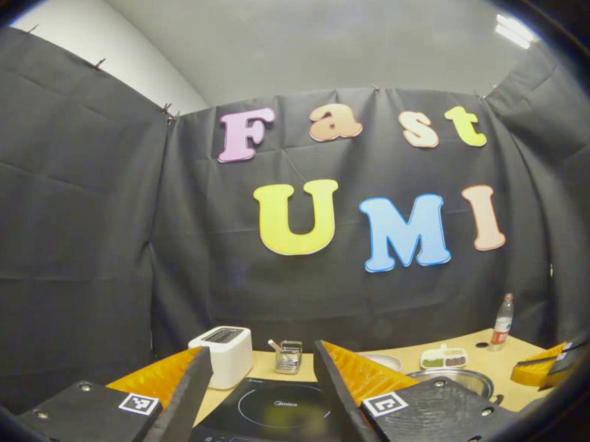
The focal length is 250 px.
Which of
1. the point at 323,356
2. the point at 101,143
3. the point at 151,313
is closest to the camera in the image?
the point at 323,356

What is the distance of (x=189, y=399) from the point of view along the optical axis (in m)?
0.082

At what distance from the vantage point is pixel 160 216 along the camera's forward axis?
1043mm

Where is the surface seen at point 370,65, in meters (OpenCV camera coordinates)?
(0.854, -1.833, 1.957)

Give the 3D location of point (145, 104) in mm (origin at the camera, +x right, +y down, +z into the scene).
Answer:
(-857, -803, 1081)

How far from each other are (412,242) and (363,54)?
2.210m

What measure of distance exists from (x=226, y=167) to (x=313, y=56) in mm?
1913

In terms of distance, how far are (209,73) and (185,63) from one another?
0.325 metres

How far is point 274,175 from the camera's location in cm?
105.4

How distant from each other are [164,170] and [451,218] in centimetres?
141.9

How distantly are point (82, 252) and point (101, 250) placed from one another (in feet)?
0.283

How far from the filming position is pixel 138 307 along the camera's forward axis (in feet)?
2.712

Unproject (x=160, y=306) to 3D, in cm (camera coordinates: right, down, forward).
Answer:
(-61.7, 45.5, 94.2)

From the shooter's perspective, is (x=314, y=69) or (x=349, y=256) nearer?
(x=349, y=256)

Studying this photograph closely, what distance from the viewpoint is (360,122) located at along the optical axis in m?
1.081

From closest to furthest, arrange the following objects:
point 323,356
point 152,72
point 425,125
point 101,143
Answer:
point 323,356 → point 101,143 → point 425,125 → point 152,72

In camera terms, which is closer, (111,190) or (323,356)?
(323,356)

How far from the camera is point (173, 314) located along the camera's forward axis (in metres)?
0.932

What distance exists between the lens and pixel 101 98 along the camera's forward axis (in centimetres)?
76.1

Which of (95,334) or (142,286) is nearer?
(95,334)

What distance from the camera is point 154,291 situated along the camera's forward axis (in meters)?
0.957

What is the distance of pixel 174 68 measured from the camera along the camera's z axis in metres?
1.891

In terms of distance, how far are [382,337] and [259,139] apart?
1.157m
